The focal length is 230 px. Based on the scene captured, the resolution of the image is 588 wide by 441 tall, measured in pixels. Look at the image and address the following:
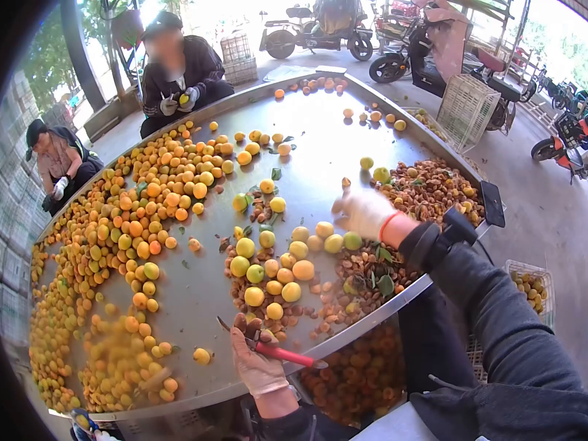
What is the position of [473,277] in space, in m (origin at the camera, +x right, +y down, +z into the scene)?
(0.252, 0.083, 0.238)

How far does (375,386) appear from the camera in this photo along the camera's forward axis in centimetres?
47.1

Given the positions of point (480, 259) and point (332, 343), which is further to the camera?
point (332, 343)

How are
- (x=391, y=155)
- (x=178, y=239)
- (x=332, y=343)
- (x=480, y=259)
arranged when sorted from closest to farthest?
(x=480, y=259) → (x=332, y=343) → (x=178, y=239) → (x=391, y=155)

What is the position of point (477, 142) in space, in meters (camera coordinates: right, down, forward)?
(1.540, -0.692, 1.374)

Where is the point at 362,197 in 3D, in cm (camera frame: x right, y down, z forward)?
(12.6, -4.2, 40.2)

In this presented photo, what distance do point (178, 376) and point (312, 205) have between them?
587 millimetres

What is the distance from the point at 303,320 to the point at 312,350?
0.288 feet

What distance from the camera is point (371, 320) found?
0.384 m

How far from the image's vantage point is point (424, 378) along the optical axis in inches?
14.67

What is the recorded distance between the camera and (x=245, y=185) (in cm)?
69.4

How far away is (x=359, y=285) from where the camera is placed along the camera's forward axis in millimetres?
469

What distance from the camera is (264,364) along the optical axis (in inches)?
11.49

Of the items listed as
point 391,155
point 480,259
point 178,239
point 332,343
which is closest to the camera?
point 480,259

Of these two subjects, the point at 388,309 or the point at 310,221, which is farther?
the point at 310,221

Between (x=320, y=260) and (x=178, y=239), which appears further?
(x=178, y=239)

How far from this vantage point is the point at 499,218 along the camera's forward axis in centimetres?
47.4

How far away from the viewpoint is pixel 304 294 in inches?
19.16

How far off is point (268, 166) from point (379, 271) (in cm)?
47.4

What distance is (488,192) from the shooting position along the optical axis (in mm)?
506

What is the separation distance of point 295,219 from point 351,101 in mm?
676

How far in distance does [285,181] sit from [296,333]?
0.437m

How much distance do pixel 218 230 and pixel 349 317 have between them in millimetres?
406
